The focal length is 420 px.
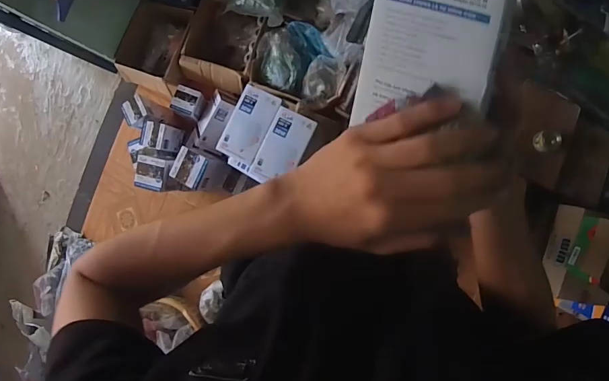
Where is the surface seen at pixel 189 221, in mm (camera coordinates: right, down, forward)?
(-102, 29, 361)

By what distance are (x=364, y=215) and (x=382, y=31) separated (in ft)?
0.465

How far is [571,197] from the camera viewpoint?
117.3 centimetres

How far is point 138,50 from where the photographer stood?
58.95 inches

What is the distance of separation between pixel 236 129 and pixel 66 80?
4.033 ft

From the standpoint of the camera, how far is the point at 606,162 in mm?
1225

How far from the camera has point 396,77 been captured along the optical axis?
31.0cm

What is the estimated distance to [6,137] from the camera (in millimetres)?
1751

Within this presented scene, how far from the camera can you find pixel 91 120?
5.514 feet

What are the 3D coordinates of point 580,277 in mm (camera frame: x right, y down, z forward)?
(763, 272, 962)

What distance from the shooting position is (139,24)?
1.457 metres

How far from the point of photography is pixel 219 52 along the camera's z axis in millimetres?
1499

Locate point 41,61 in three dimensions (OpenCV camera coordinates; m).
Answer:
(-1.332, -0.592, 1.706)

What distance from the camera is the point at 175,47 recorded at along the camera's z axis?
4.416 feet

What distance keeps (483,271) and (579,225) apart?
0.915 metres

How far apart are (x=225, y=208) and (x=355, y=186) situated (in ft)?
0.396
